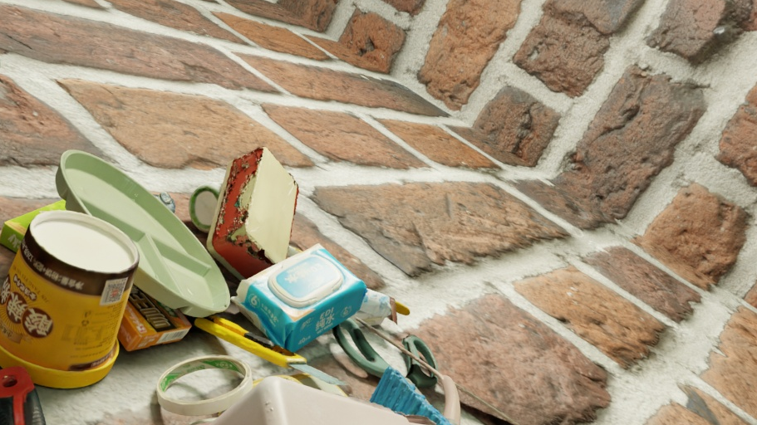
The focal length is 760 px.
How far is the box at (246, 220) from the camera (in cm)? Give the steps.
Edge pixels: (271, 152), (238, 277)
Real span ≈ 16.2 cm
Span in the image = √((271 - 238)² + (277 - 152)²) = 129 px
Depth = focal length · real span / span in the image = 760 · 16.2 / 129 = 95.4 cm
